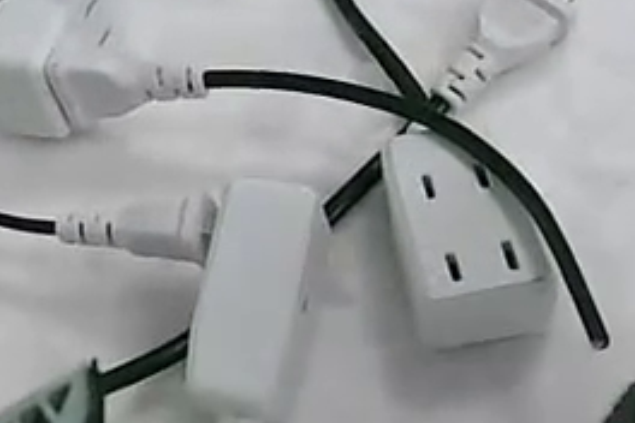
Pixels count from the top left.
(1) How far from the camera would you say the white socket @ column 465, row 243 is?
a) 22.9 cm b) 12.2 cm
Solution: a) 22.9 cm
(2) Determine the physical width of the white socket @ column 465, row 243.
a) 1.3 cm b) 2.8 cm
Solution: b) 2.8 cm
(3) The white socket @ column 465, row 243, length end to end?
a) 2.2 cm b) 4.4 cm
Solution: b) 4.4 cm
